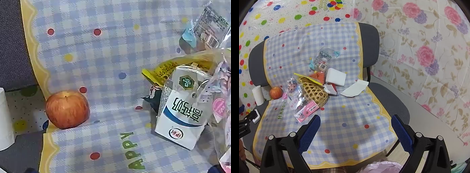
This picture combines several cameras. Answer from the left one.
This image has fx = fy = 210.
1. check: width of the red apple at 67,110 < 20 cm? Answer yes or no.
yes
